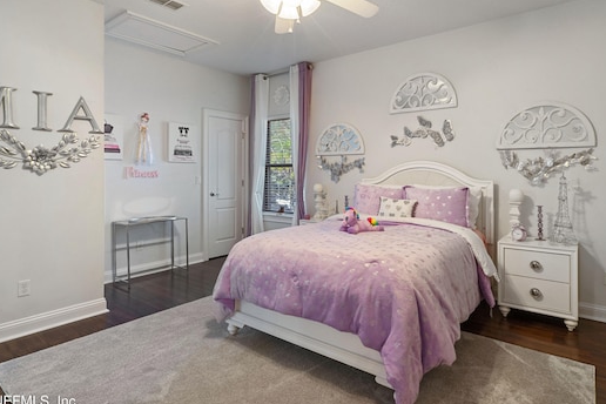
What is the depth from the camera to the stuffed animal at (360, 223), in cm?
300.6
